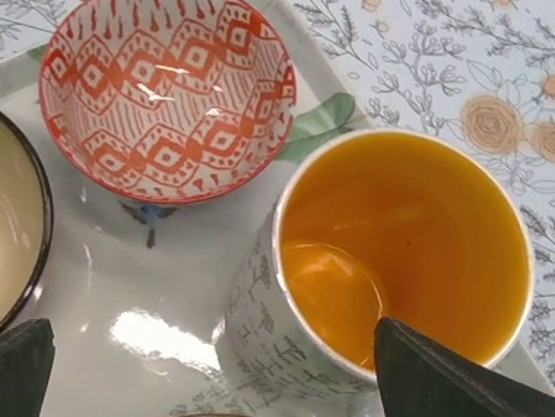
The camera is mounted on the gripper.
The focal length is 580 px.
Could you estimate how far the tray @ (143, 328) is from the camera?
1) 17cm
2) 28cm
2)
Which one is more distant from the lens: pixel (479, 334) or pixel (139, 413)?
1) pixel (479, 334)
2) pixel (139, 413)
2)
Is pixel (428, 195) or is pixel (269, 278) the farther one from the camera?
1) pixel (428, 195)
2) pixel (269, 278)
1)
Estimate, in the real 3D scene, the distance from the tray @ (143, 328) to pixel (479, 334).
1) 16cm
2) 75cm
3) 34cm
1)
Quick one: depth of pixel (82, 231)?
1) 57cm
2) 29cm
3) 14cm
2)
